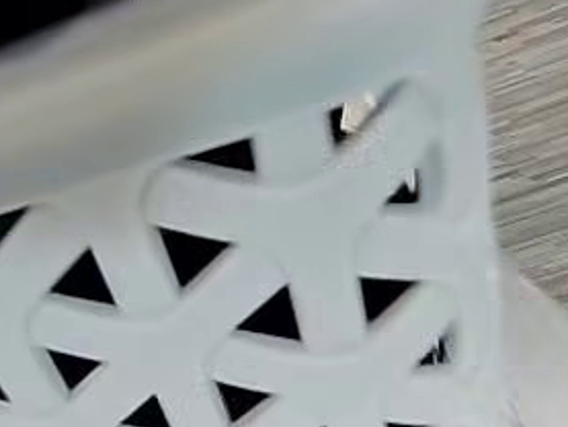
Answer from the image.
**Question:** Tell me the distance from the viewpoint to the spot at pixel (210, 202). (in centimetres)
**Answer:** 6 cm

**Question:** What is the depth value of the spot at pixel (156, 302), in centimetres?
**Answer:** 6 cm

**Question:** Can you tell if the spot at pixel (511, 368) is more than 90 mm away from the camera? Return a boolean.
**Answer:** true

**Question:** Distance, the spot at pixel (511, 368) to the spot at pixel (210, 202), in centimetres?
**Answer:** 19 cm

